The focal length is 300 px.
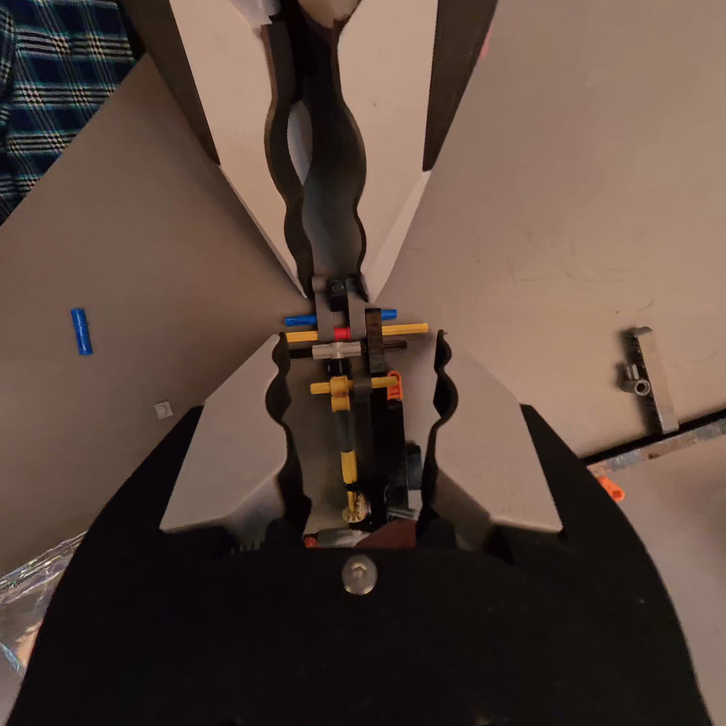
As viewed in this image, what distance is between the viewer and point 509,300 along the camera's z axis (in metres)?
0.157

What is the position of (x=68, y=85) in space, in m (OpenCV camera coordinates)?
(-0.160, -0.151, 0.166)

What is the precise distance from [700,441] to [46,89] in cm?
38.4

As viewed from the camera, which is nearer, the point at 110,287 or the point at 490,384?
the point at 490,384

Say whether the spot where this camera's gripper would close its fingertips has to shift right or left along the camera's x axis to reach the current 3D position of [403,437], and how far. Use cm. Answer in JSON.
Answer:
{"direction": "right", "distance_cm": 2.0}

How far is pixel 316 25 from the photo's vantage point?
0.144 m

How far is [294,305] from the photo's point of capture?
0.159 m

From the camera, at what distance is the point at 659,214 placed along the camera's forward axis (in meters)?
0.151

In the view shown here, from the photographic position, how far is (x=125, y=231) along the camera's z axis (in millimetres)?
158

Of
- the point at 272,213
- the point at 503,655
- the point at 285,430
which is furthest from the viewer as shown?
the point at 272,213

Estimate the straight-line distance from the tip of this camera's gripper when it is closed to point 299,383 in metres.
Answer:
0.044

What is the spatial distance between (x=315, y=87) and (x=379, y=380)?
0.483ft

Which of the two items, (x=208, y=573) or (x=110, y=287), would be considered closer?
(x=208, y=573)

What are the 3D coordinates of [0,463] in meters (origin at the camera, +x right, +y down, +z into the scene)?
(-0.201, 0.056, 0.169)

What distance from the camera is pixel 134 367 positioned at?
164mm

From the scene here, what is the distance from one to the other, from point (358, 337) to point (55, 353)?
0.537ft

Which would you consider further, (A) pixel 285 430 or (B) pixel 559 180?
(B) pixel 559 180

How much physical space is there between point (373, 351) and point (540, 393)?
9.2 centimetres

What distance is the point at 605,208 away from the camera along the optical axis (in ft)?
0.497

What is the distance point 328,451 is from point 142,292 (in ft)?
0.424

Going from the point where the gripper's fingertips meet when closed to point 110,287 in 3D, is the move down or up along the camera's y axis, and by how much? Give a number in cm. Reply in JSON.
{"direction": "up", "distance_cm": 2.5}

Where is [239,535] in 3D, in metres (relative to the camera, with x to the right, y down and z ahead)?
(-0.026, 0.036, 0.064)

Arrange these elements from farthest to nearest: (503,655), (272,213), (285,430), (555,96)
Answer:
(555,96)
(272,213)
(285,430)
(503,655)

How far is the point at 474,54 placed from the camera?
76 millimetres

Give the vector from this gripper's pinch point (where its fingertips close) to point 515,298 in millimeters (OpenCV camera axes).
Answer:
(78, -18, 4)

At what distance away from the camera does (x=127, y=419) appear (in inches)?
6.54

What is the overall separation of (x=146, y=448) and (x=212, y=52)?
17.4 centimetres
